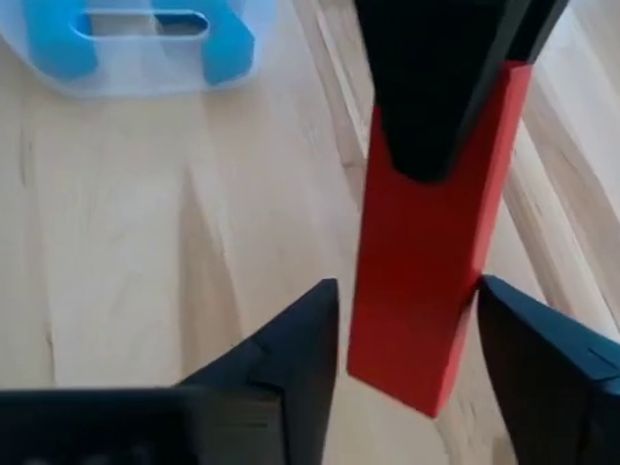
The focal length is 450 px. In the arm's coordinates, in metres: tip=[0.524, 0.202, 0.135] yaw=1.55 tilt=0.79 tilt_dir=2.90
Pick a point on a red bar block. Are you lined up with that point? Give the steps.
Red bar block: pixel (426, 220)
Spot straight below the gripper: (413, 295)
Gap right in the picture ≈ -0.002 m
Gap up in the picture ≈ 0.012 m
Picture right, in the arm's axes = (cos(yaw), sin(yaw)) = (cos(1.55), sin(1.55)) = (0.021, 1.000)
Picture up, in the arm's axes = (-sin(yaw), cos(yaw)) = (-1.000, 0.021)
Move = gap right · picture right + gap up · picture up = -0.002 · (0.021, 1.000) + 0.012 · (-1.000, 0.021) = (-0.012, -0.002) m
Goal = tip + move = (0.524, 0.202) + (-0.012, -0.002) = (0.512, 0.200) m
Distance to move = √((-0.012)² + (-0.002)²) = 0.012 m
Lined up (within 0.02 m)? 0.012 < 0.02, so yes
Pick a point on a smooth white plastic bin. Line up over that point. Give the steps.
Smooth white plastic bin: pixel (140, 62)
Spot straight below the gripper: (413, 295)
Gap right in the picture ≈ -0.115 m
Gap up in the picture ≈ 0.146 m
Picture right, in the arm's axes = (cos(yaw), sin(yaw)) = (cos(1.55), sin(1.55)) = (0.021, 1.000)
Picture up, in the arm's axes = (-sin(yaw), cos(yaw)) = (-1.000, 0.021)
Move = gap right · picture right + gap up · picture up = -0.115 · (0.021, 1.000) + 0.146 · (-1.000, 0.021) = (-0.148, -0.112) m
Goal = tip + move = (0.524, 0.202) + (-0.148, -0.112) = (0.376, 0.090) m
Distance to move = √((-0.148)² + (-0.112)²) = 0.186 m
Lined up already (within 0.02 m)? 0.186 ≥ 0.02, so no
